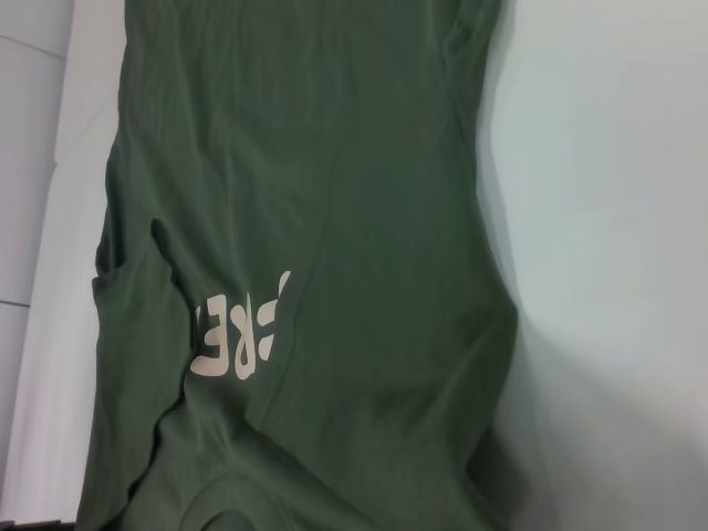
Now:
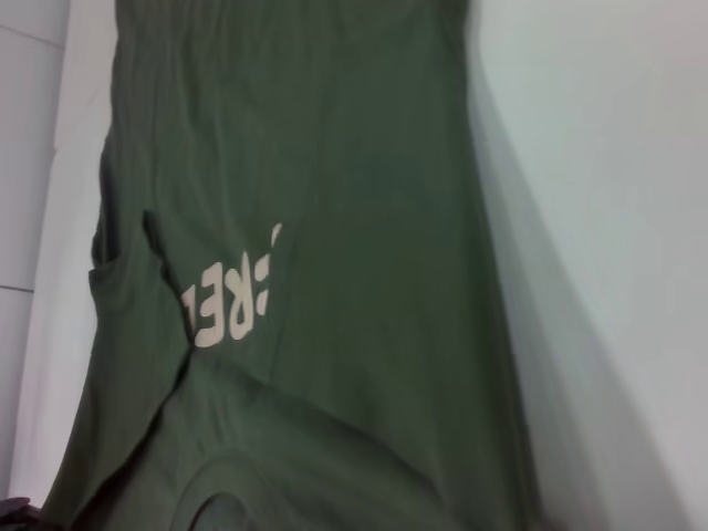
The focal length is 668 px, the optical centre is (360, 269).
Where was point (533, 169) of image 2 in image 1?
[561, 261]
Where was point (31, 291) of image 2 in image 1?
[27, 306]
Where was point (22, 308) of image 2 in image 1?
[18, 322]
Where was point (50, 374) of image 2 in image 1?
[45, 395]
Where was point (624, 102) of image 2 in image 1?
[658, 205]
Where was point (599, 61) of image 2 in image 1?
[631, 158]
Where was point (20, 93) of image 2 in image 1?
[20, 104]
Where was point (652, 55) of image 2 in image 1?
[688, 161]
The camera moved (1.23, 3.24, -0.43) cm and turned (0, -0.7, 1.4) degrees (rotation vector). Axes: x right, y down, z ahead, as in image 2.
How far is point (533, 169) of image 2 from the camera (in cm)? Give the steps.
In image 1: (561, 261)
Lens distortion: small
Corrected for the turn = (561, 261) rotated by (0, 0.7, -1.4) degrees = (570, 256)
Shift in y = 256 − 169 = 87 px
Pixels from centre = 256 − 269 = -13 px
Depth = (focal length × move down − pixels from centre × move ahead) ÷ shift = (668 × 3.24 − (-13) × (-0.43)) ÷ 87 = (2164.32 − 5.59) ÷ 87 = 2158.73 ÷ 87 = 24.8 cm
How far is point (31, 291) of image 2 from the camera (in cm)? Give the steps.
In image 1: (27, 306)
Lens distortion: small
Corrected for the turn = (27, 306) rotated by (0, 0.7, -1.4) degrees = (38, 314)
Shift in y = 314 − 291 = 23 px
Pixels from centre = 314 − 269 = 45 px
Depth = (focal length × move down − pixels from centre × move ahead) ÷ shift = (668 × 3.24 − 45 × (-0.43)) ÷ 23 = (2164.32 − (-19.35)) ÷ 23 = 2183.67 ÷ 23 = 94.9 cm
